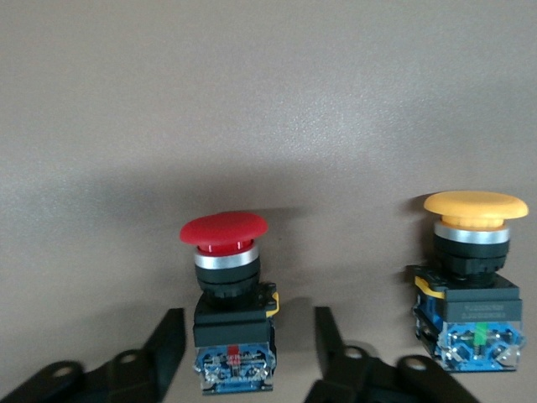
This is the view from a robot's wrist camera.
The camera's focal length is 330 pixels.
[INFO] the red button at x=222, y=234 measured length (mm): 39
